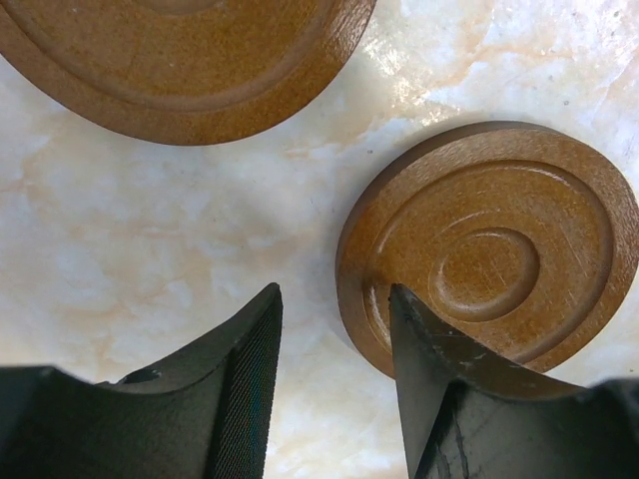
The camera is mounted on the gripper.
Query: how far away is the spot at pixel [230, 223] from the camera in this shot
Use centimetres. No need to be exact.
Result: Approximately 15 cm
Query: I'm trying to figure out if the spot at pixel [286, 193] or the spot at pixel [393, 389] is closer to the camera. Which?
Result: The spot at pixel [286, 193]
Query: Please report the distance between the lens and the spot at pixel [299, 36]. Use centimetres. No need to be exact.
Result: Approximately 12 cm
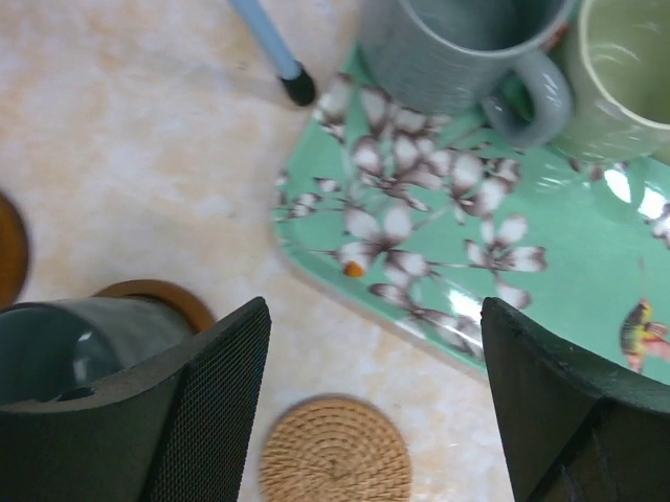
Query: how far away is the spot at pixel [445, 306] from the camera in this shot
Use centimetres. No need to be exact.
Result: Approximately 28 cm
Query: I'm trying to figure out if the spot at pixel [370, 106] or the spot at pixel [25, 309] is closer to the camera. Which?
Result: The spot at pixel [25, 309]
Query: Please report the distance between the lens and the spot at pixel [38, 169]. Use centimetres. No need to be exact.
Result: Approximately 33 cm
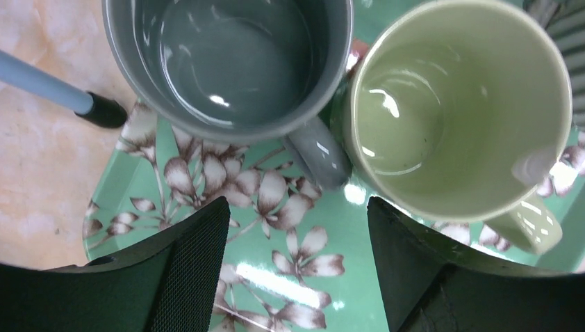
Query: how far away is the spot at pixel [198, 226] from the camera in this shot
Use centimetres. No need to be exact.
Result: Approximately 10 cm
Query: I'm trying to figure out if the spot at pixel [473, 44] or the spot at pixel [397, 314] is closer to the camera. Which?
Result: The spot at pixel [397, 314]
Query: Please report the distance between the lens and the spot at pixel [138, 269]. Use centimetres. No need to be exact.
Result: Approximately 7 cm
